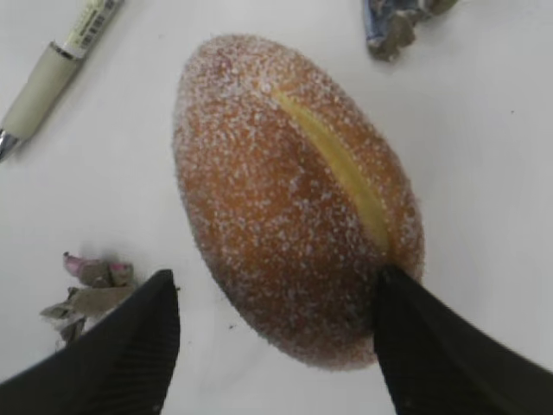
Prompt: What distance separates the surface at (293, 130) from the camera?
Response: 0.105 meters

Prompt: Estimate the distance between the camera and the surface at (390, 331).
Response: 0.105 meters

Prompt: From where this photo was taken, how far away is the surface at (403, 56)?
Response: 0.152 meters

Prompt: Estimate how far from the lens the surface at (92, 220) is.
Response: 0.175 meters

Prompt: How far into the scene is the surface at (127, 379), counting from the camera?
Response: 0.082 meters

